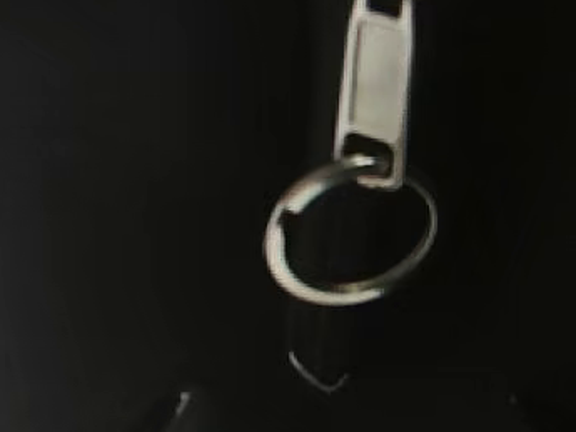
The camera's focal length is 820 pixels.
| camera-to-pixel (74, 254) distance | 13.6 cm |
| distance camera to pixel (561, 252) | 10.1 cm |
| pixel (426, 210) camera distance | 10.7 cm |
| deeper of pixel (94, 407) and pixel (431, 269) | pixel (94, 407) |
